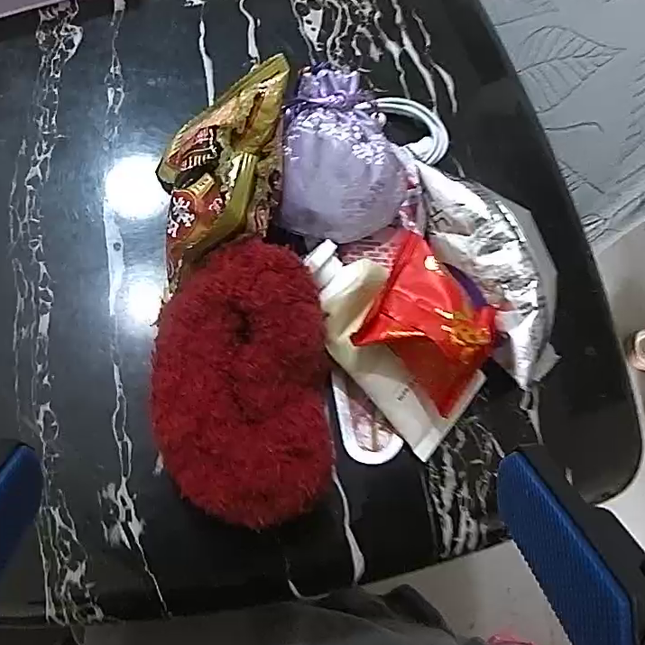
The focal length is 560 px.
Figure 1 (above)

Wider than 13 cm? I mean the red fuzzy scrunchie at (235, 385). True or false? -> false
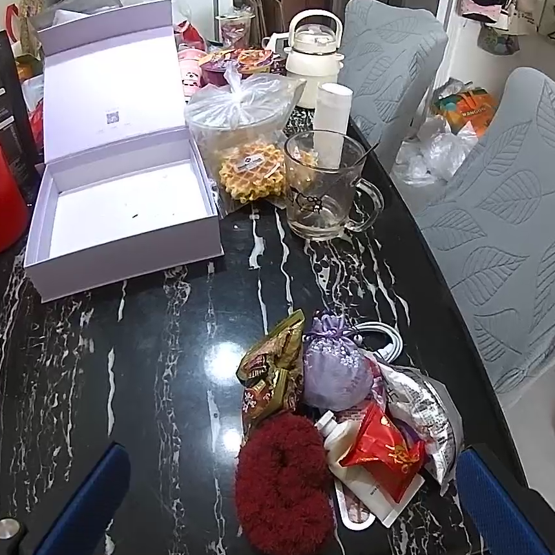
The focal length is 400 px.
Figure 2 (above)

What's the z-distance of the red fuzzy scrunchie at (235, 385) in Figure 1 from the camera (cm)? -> approx. 20.0 cm
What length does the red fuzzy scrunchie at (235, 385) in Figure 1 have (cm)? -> approx. 10.6 cm
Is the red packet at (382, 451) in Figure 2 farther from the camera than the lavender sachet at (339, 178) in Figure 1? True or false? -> true
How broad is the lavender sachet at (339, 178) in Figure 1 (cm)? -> approx. 5.4 cm
